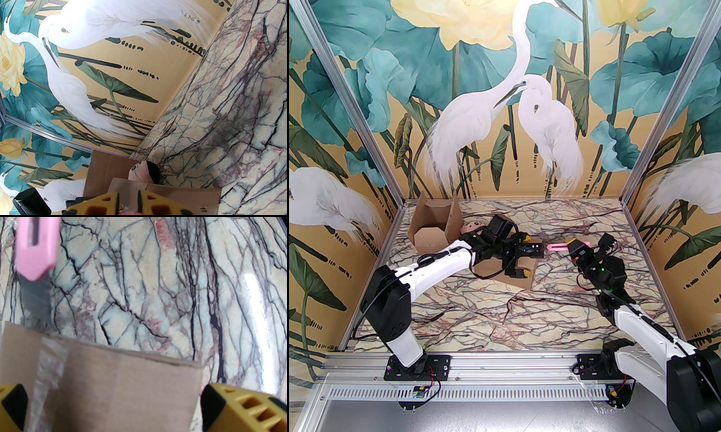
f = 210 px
the pink knife at x=39, y=217 fingertip range ... 96 mm
